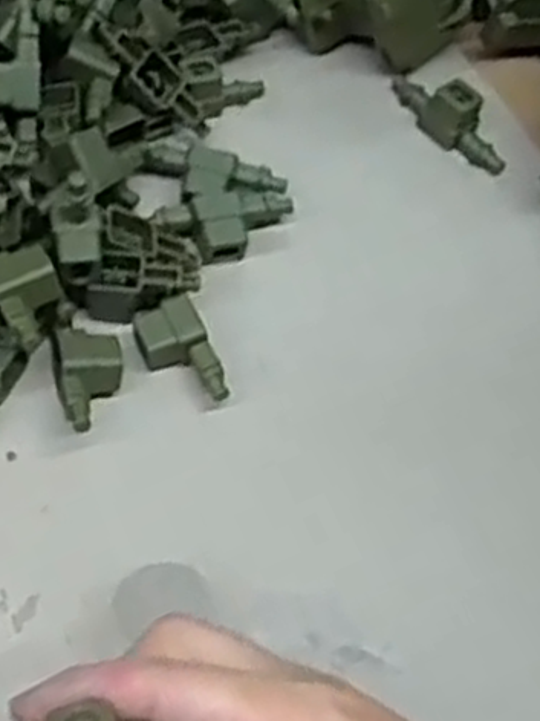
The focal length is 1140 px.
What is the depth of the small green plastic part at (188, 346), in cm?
44.7
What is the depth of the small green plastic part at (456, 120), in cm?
53.6
